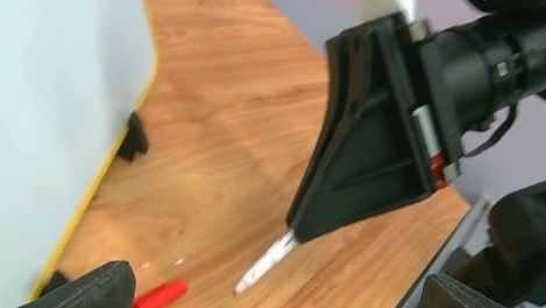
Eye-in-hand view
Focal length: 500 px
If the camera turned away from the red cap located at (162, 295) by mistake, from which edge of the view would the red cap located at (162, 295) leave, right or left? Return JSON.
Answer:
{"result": "left"}
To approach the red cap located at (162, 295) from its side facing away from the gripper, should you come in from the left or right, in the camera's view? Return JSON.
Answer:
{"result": "left"}
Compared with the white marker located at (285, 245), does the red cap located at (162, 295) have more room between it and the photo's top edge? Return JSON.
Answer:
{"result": "yes"}
